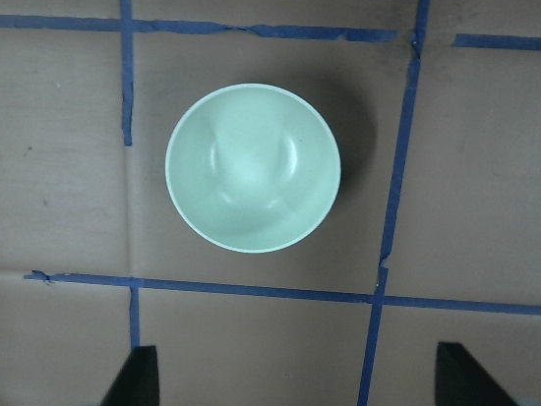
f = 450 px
The image puts the surface at column 198, row 142 at a depth of thirty-eight centimetres.
For the surface at column 103, row 23 versus the surface at column 289, row 336, the deeper object is the surface at column 289, row 336.
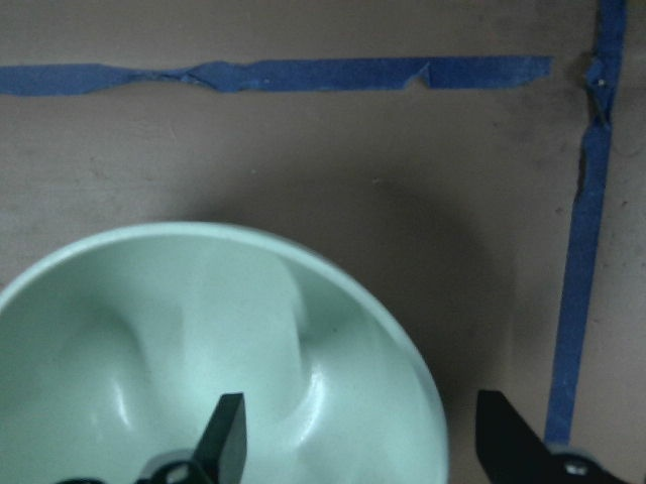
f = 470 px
The image puts the surface at column 263, row 191 at a depth of sixteen centimetres.
